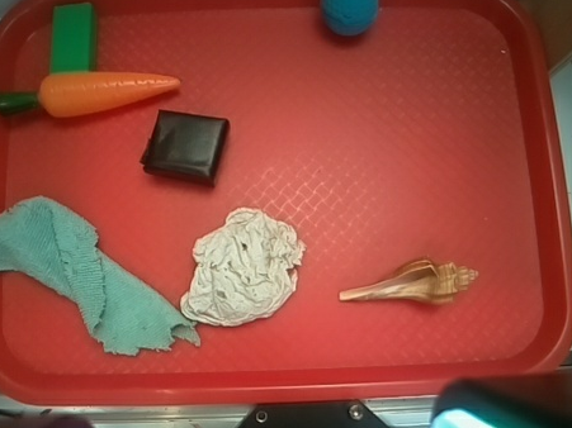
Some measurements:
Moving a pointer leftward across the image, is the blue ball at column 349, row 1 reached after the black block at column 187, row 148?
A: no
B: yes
A
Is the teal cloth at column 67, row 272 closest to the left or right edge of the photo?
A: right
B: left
B
